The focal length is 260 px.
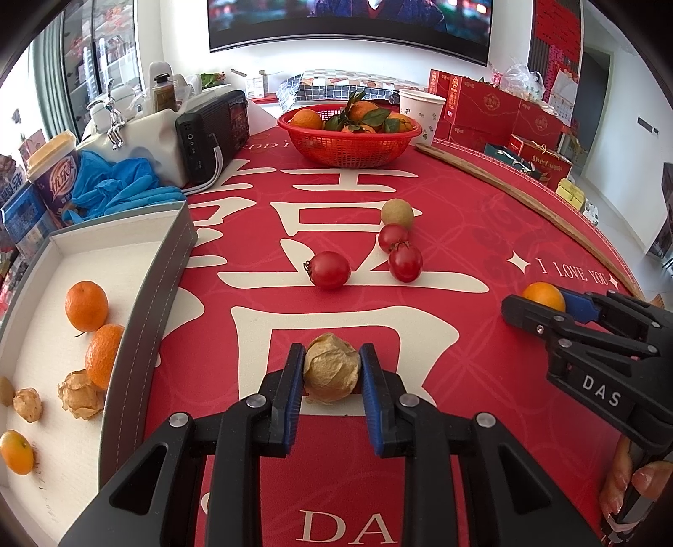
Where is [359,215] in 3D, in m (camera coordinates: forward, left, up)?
(0.208, -0.024, 0.060)

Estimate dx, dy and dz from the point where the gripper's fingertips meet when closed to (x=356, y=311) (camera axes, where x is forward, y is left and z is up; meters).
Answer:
(0.018, -0.016, 0.021)

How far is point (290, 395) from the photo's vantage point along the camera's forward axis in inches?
3.20

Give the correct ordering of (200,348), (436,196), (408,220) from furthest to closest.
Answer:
1. (436,196)
2. (408,220)
3. (200,348)

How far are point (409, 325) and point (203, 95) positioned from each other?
0.349 metres

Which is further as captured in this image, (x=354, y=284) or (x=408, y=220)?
(x=408, y=220)

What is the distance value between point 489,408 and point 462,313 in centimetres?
6.2

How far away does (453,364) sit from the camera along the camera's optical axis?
0.126 metres

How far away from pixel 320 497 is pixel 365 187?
0.813 ft

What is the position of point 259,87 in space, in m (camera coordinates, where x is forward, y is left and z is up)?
(1.231, 0.445, 1.268)

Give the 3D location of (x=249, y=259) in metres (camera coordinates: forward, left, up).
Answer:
(0.175, 0.057, 0.020)

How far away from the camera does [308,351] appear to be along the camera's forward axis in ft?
0.357

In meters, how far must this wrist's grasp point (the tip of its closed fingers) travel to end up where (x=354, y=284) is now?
0.050

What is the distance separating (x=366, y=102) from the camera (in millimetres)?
230

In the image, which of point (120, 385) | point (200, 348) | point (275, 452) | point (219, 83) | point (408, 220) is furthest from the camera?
point (219, 83)

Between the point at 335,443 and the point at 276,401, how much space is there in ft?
0.154

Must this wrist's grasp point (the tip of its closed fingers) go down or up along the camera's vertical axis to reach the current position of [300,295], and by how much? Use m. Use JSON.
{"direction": "up", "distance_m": 0.030}

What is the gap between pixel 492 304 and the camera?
152 mm

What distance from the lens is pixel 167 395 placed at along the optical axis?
0.365 feet

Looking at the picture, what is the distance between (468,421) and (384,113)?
28.2 centimetres

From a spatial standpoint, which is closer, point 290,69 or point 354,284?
point 354,284

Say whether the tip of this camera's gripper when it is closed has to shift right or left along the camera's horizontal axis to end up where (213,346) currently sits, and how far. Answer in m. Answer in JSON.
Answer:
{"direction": "left", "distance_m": 0.065}

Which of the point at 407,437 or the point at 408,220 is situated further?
the point at 408,220

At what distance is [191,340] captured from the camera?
0.133 meters

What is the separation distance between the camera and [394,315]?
147mm

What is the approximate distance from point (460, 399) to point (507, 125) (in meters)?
1.569

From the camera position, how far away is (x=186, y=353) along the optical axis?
0.420 feet
